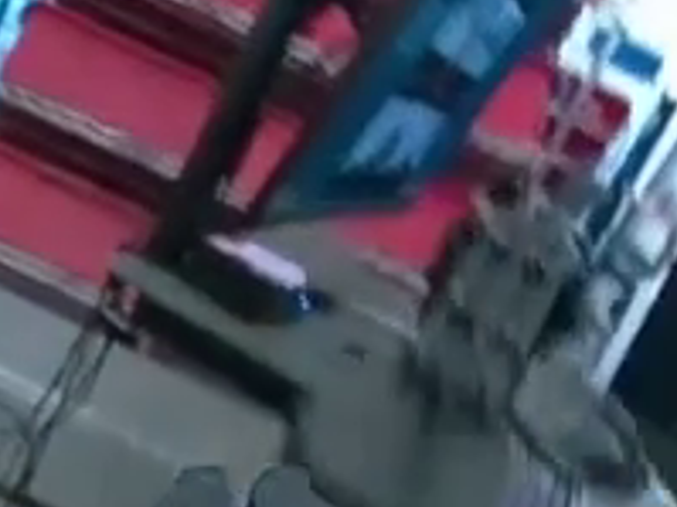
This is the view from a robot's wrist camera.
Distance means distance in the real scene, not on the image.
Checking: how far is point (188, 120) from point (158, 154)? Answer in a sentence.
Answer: In the real scene, point (188, 120) and point (158, 154) are separated by 0.09m, point to point.
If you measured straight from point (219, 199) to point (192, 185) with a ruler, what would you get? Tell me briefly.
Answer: The distance separating point (219, 199) and point (192, 185) is roughly 0.03m.
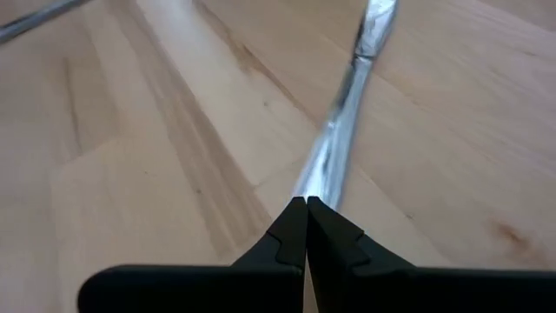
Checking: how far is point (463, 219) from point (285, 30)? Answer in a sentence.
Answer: In the real scene, point (463, 219) and point (285, 30) are separated by 0.16m, point to point.
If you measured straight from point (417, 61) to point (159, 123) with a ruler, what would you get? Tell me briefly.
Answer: The distance separating point (417, 61) and point (159, 123) is roughly 0.15m.
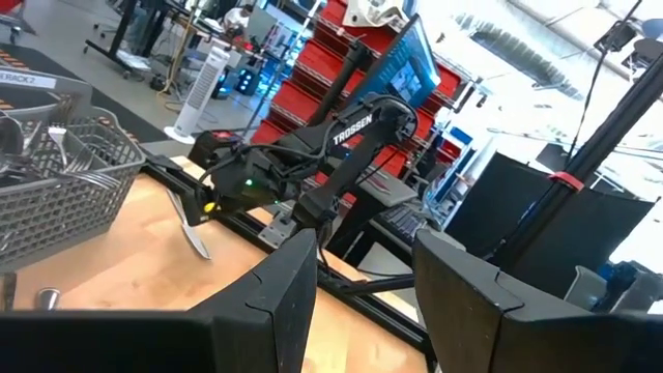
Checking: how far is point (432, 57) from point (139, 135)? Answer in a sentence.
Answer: In the real scene, point (432, 57) and point (139, 135) are separated by 2.34m, point to point.
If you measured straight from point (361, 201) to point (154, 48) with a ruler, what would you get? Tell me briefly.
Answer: The distance separating point (361, 201) and point (154, 48) is roughly 3.95m.
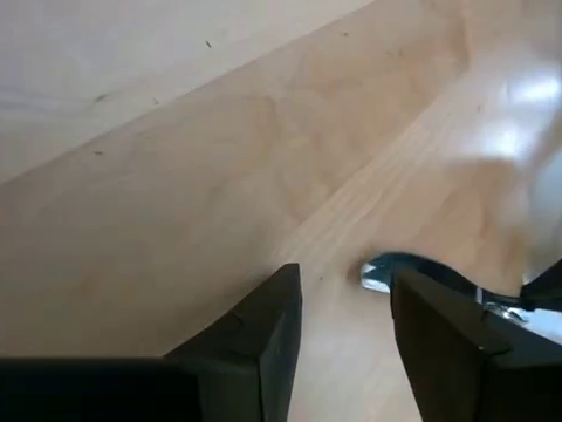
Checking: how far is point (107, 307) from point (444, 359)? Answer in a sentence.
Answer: In the real scene, point (107, 307) and point (444, 359) are separated by 0.07m, point to point.
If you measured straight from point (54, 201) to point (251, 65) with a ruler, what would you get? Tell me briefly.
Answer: The distance separating point (54, 201) and point (251, 65) is roughly 0.06m.
